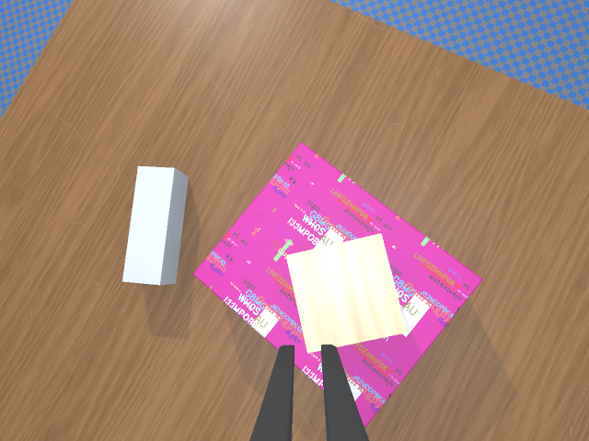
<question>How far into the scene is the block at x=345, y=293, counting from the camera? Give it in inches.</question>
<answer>~7.4 in.</answer>
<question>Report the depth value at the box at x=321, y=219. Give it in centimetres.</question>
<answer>~24.3 cm.</answer>
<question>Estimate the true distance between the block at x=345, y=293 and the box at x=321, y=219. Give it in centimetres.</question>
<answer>~6.7 cm.</answer>
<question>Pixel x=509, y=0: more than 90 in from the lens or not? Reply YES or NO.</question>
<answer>NO.</answer>
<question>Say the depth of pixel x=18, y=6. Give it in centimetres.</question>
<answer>~120.6 cm.</answer>
